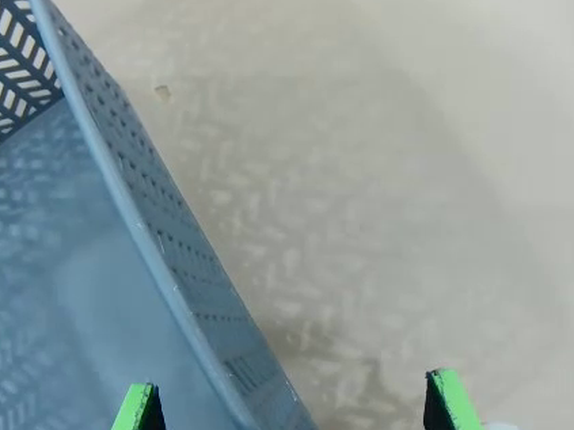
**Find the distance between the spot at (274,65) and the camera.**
27.5 cm

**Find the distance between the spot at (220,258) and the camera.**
25.8 cm

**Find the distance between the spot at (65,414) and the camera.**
24.9 cm

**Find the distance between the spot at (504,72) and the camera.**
25.9 cm

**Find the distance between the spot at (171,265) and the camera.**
13.7 cm

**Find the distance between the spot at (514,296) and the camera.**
23.6 cm

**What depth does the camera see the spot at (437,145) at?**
25.5 cm

